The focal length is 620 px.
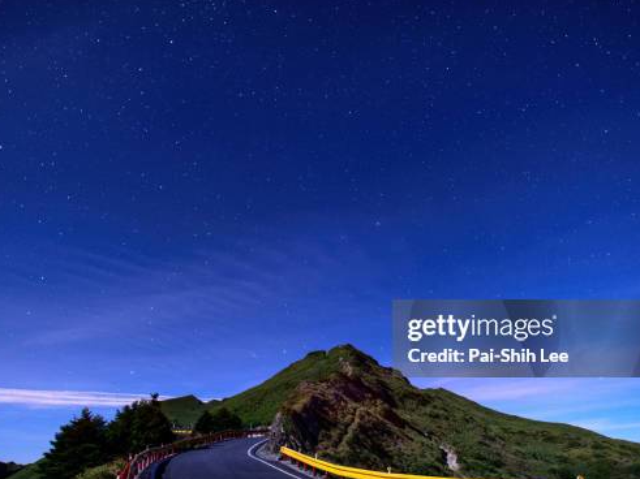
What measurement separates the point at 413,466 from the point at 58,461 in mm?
43526

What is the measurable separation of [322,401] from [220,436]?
12280 mm

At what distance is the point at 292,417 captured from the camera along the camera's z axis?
5495 centimetres

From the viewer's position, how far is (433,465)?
207 ft

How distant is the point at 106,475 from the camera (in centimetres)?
2834

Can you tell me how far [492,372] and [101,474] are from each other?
1885 centimetres

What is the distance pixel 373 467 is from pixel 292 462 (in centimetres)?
2268

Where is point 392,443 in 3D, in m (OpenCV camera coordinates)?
(8.64, 24.21, 73.39)

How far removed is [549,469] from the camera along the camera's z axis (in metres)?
75.1

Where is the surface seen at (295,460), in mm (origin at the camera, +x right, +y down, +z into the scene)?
(-1314, 11741, 32863)

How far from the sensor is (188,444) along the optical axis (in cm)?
5318

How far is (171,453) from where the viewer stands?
4580 cm

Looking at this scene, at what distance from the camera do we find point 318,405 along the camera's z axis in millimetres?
68936

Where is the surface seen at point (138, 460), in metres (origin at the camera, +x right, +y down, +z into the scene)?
(-8.85, 10.81, 30.28)

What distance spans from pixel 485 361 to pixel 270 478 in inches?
424

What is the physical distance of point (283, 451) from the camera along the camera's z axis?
36.0m

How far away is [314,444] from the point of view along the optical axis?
56958 mm
